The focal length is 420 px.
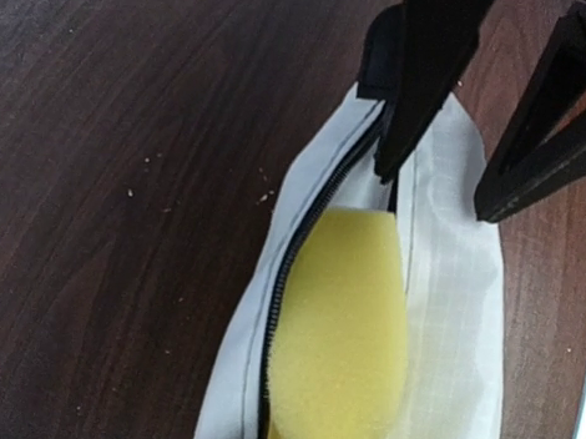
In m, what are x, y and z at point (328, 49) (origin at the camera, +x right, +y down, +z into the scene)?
(0.023, -0.113, 0.264)

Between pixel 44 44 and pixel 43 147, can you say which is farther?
pixel 44 44

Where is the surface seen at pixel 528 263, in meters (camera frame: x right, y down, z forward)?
(0.131, 0.026, 0.208)

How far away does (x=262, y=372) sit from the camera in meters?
0.09

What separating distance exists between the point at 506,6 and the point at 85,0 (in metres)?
0.36

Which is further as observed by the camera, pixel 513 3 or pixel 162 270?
pixel 513 3

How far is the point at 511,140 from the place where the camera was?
0.380 feet

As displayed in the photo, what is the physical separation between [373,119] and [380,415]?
0.09m

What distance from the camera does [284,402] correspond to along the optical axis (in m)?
0.07

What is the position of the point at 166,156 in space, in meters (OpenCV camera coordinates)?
(-0.073, -0.035, 0.231)

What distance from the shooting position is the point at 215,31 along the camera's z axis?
270 mm

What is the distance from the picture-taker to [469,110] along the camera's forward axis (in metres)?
0.25

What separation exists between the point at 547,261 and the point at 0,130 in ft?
1.18

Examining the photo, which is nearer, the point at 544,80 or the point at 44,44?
the point at 544,80

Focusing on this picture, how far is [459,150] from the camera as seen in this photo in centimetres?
13.6

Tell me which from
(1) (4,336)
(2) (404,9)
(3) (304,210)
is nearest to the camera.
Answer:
(2) (404,9)

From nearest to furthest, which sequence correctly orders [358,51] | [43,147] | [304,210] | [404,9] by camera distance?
[404,9], [304,210], [43,147], [358,51]

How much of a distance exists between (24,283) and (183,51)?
0.583 feet

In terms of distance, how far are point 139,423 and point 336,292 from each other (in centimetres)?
14.7

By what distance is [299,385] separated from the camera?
76 mm

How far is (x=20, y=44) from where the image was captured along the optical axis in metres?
0.27

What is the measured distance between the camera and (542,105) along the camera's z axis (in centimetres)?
11.0
